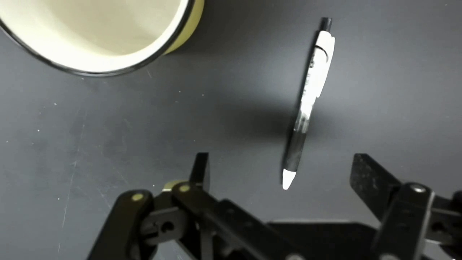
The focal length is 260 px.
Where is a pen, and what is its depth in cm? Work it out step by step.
Position in the image: (308, 103)
Opposite edges: (282, 187), (331, 23)
Size in pixels = sqrt((331 - 282)**2 + (187 - 23)**2) = 171 px
Physical size ~ 14.1 cm
Depth = focal length * physical size / size in pixels = 260 * 14.1 / 171 = 21.4 cm
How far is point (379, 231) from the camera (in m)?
0.080
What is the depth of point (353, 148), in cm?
23.4
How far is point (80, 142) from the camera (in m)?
0.225
